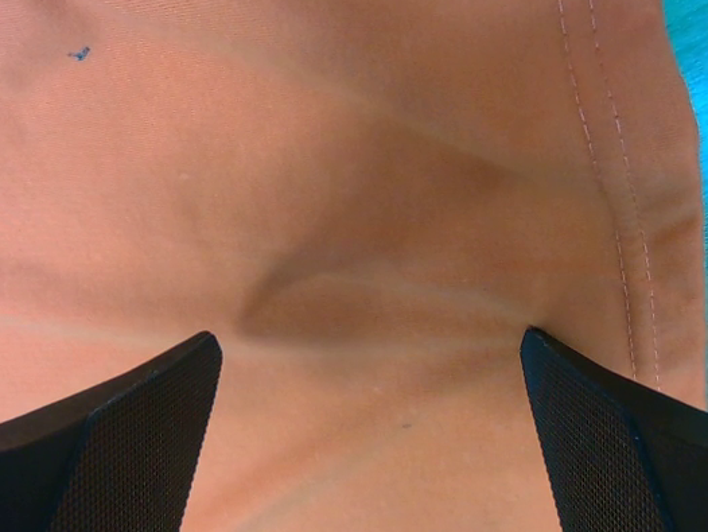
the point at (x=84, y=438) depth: 3.4 in.
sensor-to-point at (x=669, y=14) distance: 4.0 in.
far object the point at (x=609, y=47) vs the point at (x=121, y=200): The point at (x=121, y=200).
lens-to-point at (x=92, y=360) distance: 7.5 in.
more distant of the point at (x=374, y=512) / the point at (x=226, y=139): The point at (x=374, y=512).
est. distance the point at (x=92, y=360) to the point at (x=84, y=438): 4.6 in.
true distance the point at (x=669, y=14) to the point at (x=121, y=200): 5.8 in.
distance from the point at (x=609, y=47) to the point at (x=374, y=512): 6.5 in.
